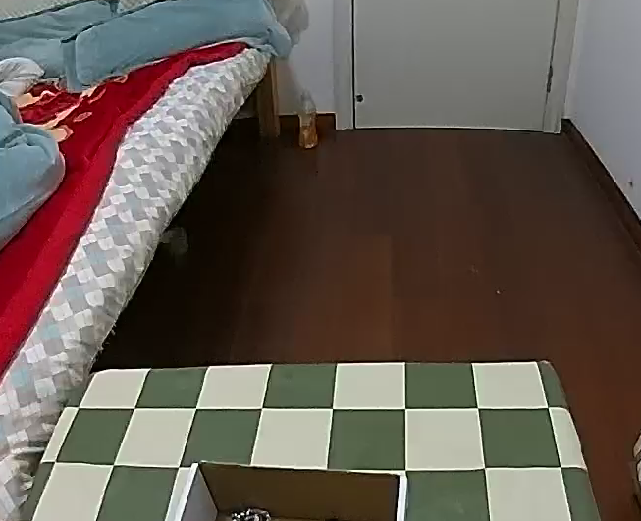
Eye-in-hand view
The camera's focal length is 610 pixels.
Looking through the camera, the spot at (x=465, y=162) is about 2.16 m away.
Comparing how far the spot at (x=373, y=187) and the spot at (x=215, y=354) are from the camera, the farther is the spot at (x=373, y=187).
Going straight from the spot at (x=410, y=318) to the spot at (x=214, y=393) covers 0.85 m.
Comparing the spot at (x=214, y=393) and the spot at (x=410, y=318), the smaller distance from the camera belongs to the spot at (x=214, y=393).
Measured from the camera, the spot at (x=181, y=57) is 1.82 m away.
